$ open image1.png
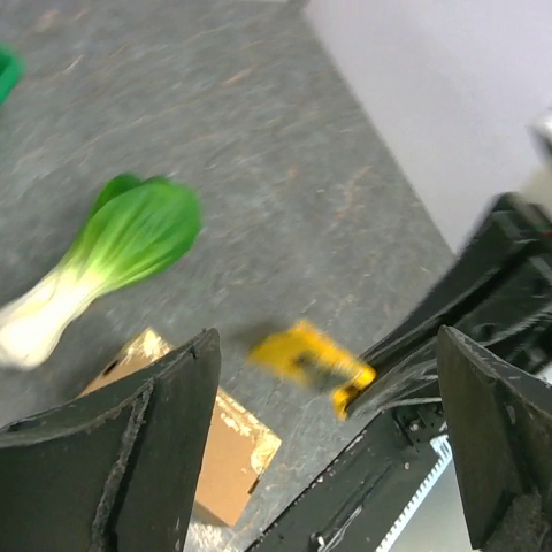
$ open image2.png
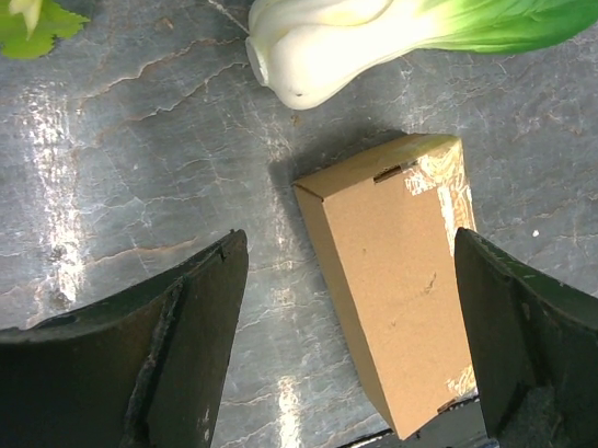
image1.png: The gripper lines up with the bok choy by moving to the left.
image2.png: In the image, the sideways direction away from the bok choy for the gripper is left.
